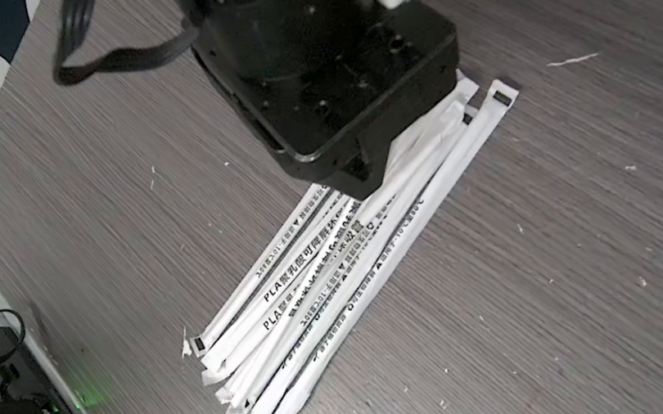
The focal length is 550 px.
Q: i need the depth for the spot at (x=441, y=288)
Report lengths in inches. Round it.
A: 12
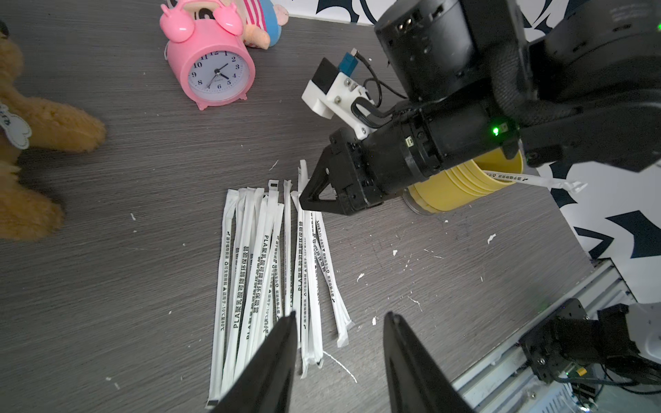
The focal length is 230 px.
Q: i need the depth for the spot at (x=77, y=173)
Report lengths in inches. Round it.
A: 11
